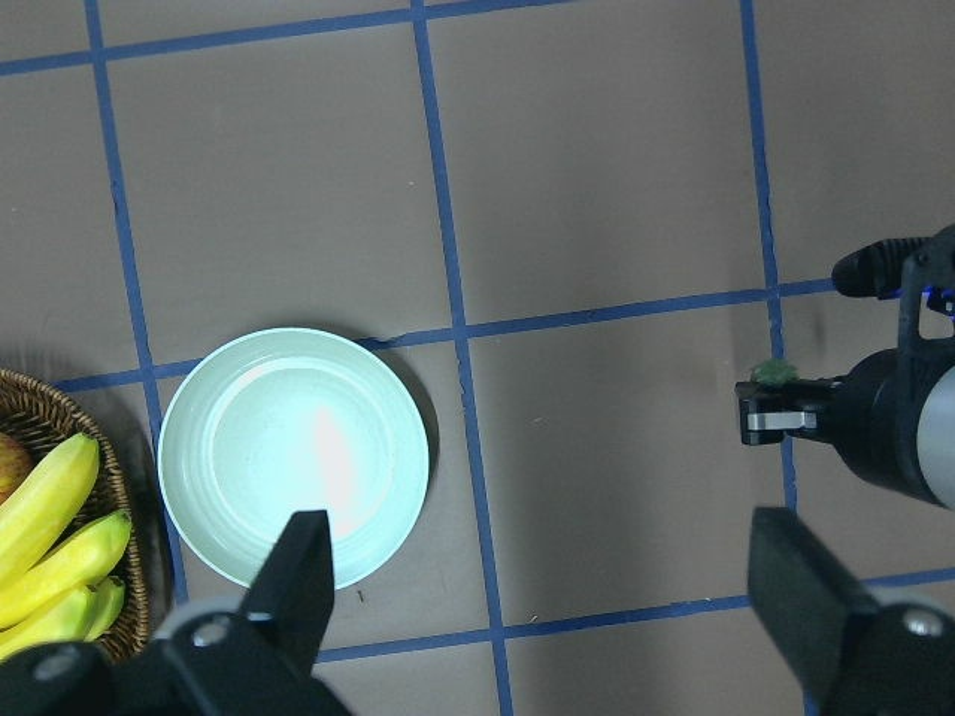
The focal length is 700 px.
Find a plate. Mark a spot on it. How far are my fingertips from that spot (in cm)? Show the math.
Where the fingertips would meet: pixel (539, 524), depth ≈ 15.9 cm
Plate: pixel (290, 421), depth ≈ 52.0 cm
Ahead = object depth − fingertip depth = 52.0 − 15.9 = 36.1 cm
Right of the fingertips ≈ -16.0 cm
Down from the fingertips ≈ 1.1 cm
Straight-line distance = √(ahead² + right² + down²) = √(36.1² + (-16.0)² + 1.1²) = 39.5 cm
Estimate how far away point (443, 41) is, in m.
0.508
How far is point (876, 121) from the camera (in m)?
0.516
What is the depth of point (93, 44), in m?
0.504
